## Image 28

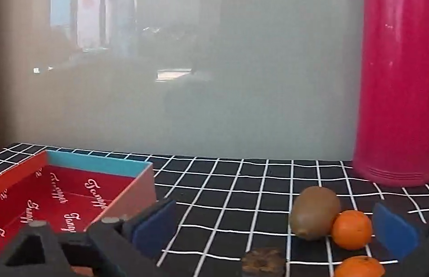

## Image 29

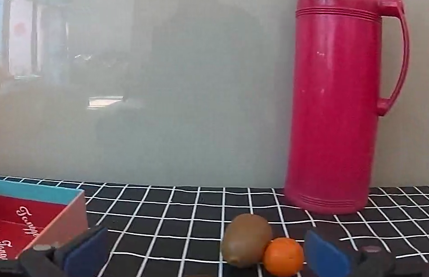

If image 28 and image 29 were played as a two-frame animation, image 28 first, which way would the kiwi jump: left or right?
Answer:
left
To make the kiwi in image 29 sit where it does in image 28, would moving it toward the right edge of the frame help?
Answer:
yes
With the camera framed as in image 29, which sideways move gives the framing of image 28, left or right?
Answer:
left
